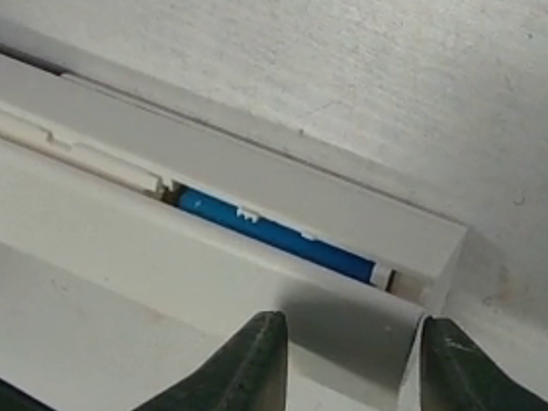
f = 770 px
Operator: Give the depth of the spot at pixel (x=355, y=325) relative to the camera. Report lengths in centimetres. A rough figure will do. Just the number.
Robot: 15
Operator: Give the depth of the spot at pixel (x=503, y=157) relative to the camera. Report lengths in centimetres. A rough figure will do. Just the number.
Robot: 14
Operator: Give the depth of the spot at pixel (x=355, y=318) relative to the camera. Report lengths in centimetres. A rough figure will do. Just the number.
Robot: 14
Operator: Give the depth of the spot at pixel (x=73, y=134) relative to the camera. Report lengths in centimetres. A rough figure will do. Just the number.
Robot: 17
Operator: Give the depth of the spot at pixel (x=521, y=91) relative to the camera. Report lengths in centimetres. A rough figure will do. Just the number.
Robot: 14
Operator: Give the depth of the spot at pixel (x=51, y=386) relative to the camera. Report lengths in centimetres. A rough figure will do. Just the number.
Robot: 26
